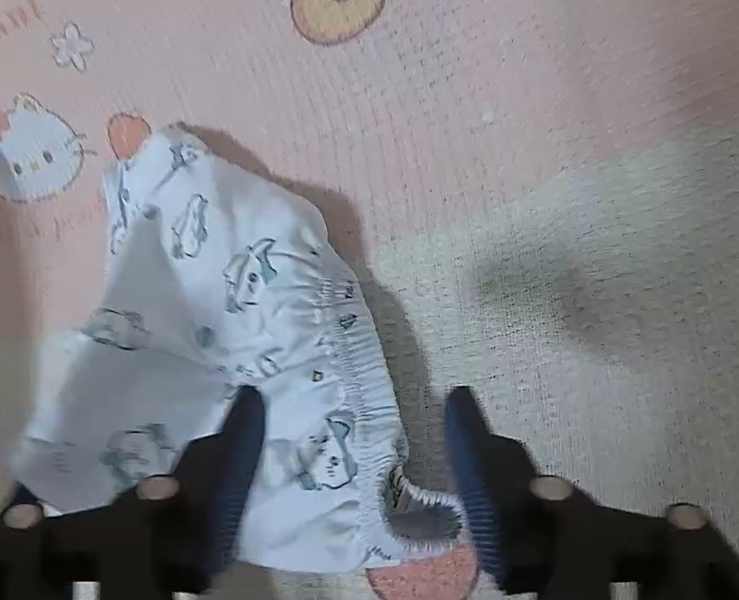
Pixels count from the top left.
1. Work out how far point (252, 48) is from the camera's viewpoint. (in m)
Roughly 0.31 m.
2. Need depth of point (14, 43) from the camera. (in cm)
It's 35 cm away.
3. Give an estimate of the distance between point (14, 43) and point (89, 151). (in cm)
About 17 cm.
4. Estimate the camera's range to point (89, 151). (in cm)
44 cm or so.
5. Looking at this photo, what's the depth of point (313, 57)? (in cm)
Approximately 29 cm.
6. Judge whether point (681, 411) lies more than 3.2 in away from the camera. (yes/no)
yes
